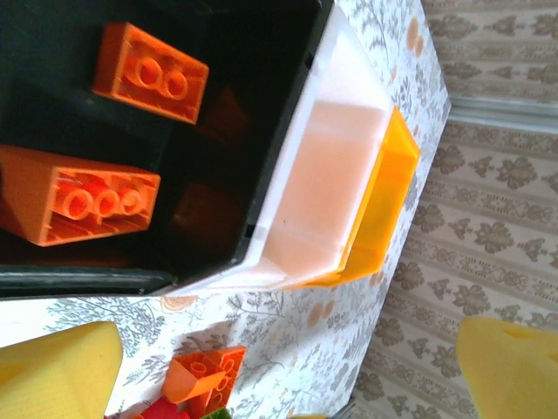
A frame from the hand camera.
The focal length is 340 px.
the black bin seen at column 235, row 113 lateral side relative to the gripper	Left.
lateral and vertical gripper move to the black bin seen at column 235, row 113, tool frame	3 cm to the left, 4 cm up.
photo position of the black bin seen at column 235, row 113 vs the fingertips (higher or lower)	Higher.
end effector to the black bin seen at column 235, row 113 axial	11 cm.
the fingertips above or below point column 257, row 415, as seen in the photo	Above.
